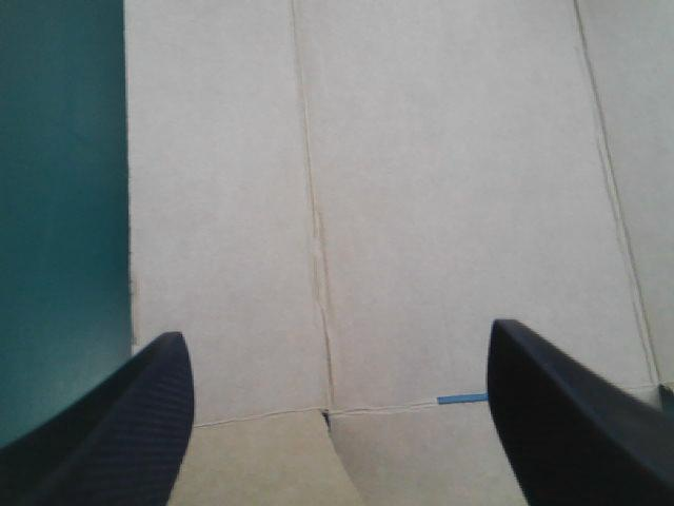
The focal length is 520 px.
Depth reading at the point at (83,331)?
Roughly 0.287 m

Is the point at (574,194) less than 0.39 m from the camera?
Yes

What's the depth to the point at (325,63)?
Roughly 0.313 m

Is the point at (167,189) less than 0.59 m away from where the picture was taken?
Yes

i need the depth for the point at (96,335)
Roughly 0.287 m

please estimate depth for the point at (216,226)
Roughly 0.296 m

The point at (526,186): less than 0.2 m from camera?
No

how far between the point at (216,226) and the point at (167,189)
Roughly 0.036 m

